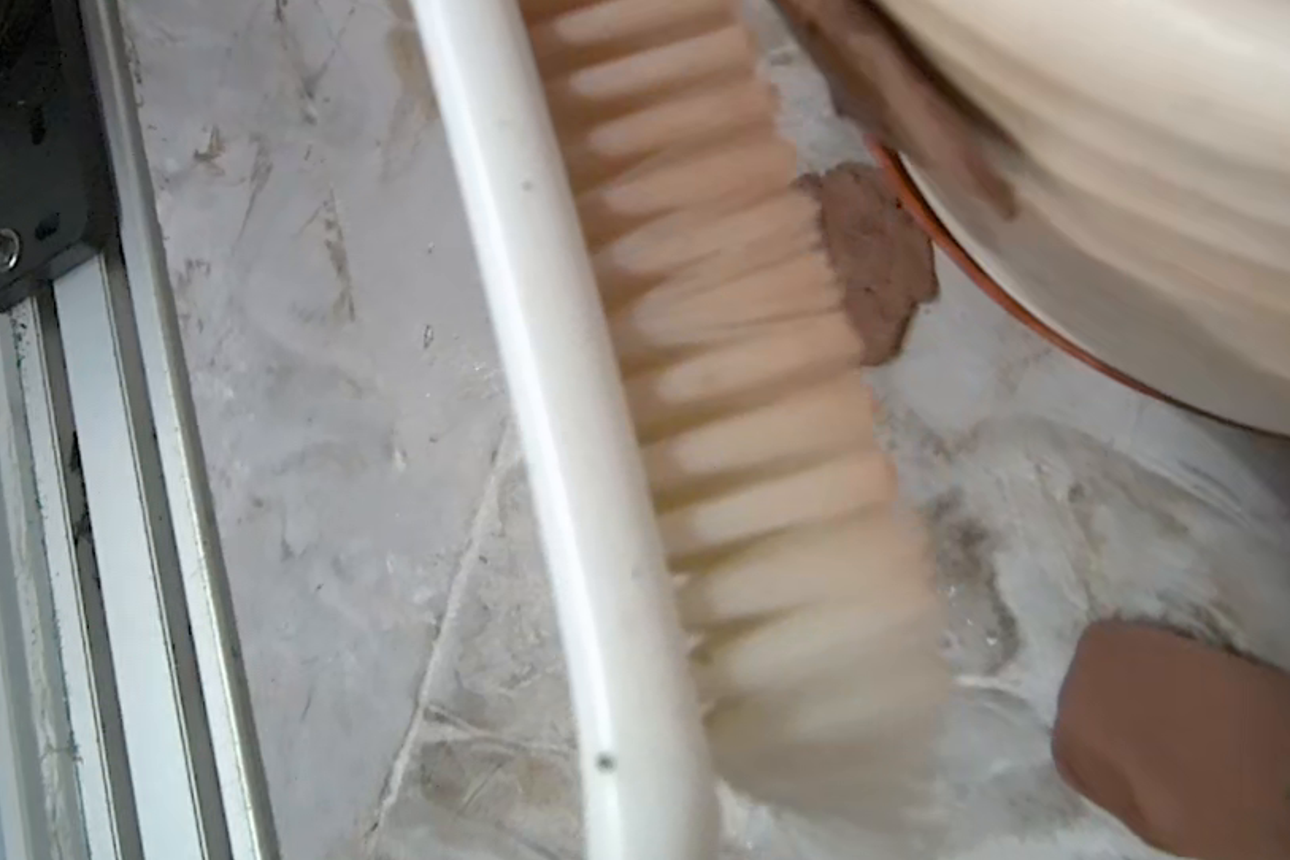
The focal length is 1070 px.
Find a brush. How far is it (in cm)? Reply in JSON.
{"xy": [738, 564], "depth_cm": 9.0}
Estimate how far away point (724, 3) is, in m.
0.10
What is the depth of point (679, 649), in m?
0.08
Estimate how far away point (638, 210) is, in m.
0.10
